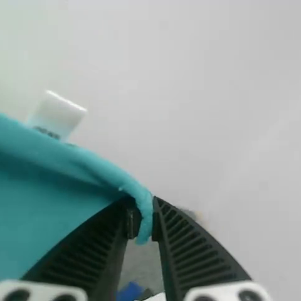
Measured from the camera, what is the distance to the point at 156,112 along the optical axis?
579mm

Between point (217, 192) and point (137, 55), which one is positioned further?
point (217, 192)

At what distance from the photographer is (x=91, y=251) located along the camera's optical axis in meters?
0.09

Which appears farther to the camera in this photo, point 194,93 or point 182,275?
point 194,93

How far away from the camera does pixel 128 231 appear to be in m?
0.12

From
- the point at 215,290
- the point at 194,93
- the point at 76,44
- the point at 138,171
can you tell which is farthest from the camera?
the point at 138,171

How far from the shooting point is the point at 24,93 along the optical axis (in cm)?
50.5

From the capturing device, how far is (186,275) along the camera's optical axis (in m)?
0.08

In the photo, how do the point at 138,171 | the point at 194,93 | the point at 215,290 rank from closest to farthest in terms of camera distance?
the point at 215,290 → the point at 194,93 → the point at 138,171

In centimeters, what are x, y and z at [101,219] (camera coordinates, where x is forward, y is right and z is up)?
(10.9, -1.9, -2.7)

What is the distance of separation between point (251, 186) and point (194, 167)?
5.65 inches

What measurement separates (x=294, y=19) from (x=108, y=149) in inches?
17.48

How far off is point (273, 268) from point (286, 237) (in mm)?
69

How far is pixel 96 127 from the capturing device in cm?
57.0

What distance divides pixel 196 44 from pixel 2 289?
515 millimetres

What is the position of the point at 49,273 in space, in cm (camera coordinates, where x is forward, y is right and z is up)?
(8.0, -2.8, -3.4)

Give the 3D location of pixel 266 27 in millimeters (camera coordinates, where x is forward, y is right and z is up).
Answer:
(523, 219, 230)

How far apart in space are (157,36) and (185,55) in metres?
0.06

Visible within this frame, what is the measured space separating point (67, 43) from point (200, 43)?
0.762ft

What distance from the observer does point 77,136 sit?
57.3 centimetres

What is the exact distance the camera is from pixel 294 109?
634 mm

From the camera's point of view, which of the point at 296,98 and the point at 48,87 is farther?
the point at 296,98

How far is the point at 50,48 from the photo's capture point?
47.4cm
